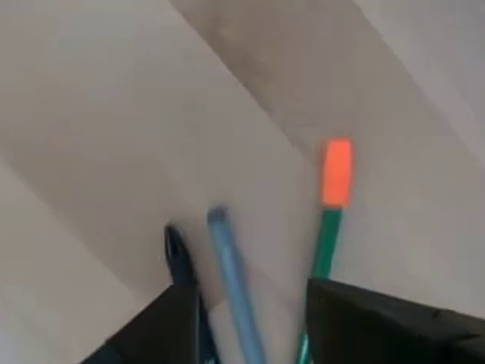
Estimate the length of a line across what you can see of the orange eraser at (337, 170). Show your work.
True size ~ 2.6 cm
Edges: (337, 138), (337, 206)
Size in the image = 206 - 138 = 68 px
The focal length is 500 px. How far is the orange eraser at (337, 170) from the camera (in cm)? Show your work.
Distance = focal length * true size / size in the image = 500 * 2.6 / 68 = 19.1 cm
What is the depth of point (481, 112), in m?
0.186
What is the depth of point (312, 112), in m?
0.192
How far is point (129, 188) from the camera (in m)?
0.207
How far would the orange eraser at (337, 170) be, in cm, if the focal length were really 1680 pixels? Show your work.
Distance = focal length * true size / size in the image = 1680 * 2.6 / 68 = 64.2 cm
